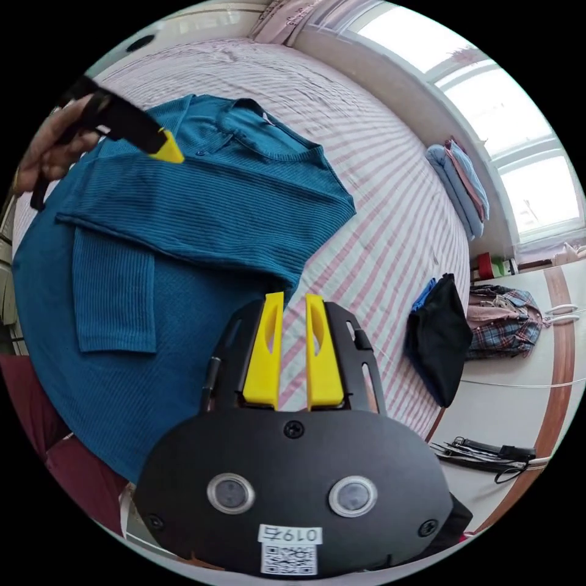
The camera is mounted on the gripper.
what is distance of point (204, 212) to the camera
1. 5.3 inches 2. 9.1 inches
2

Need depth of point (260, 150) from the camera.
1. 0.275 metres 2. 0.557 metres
1

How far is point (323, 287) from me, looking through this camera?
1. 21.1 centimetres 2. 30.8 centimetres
2

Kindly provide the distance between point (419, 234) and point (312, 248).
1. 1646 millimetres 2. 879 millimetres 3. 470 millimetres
3

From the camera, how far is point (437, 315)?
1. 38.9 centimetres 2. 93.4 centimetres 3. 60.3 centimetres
1

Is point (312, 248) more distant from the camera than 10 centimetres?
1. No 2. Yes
2

